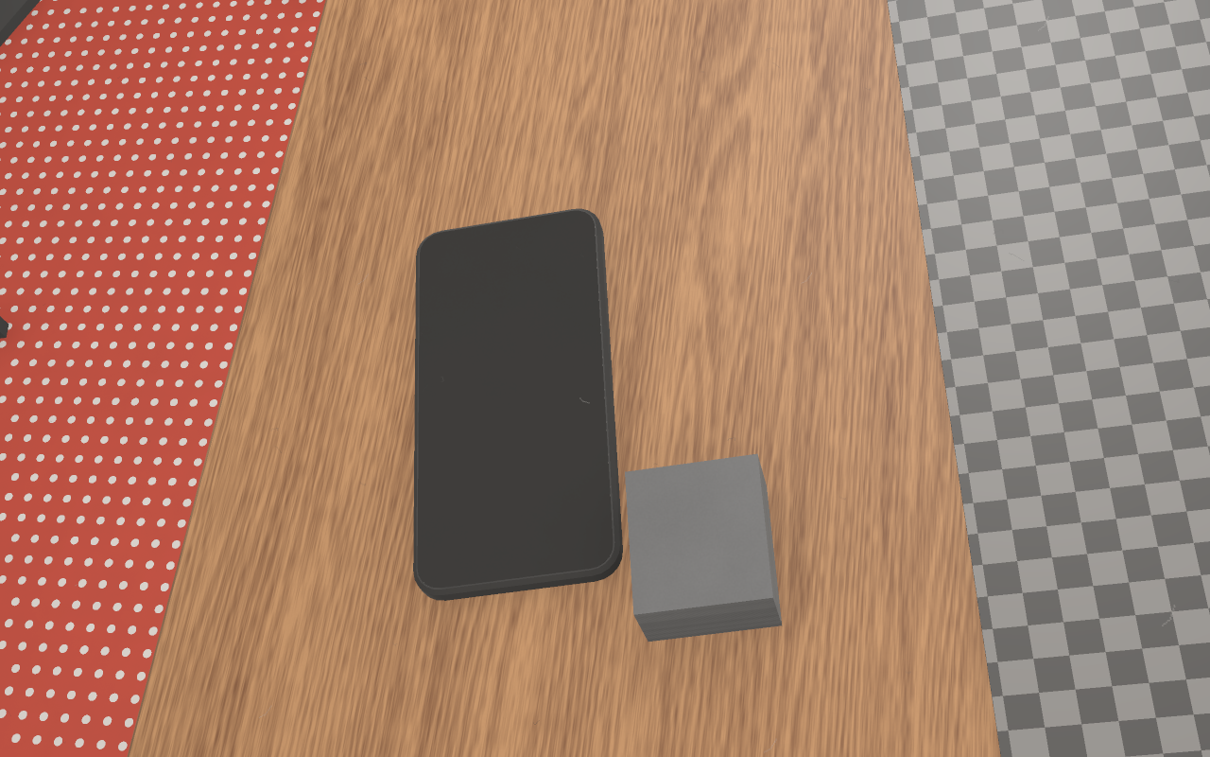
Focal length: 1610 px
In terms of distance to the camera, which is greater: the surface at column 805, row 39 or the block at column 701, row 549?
The surface at column 805, row 39
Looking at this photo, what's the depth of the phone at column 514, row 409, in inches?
22.1 inches
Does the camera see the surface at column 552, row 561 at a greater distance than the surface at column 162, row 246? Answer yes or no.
No
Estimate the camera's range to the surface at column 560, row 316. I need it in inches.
22.7 inches
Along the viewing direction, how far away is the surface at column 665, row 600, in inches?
19.6 inches
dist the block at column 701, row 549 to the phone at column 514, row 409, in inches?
3.7 inches
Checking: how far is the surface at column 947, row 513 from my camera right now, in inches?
20.4 inches
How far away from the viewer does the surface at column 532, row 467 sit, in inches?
21.6 inches
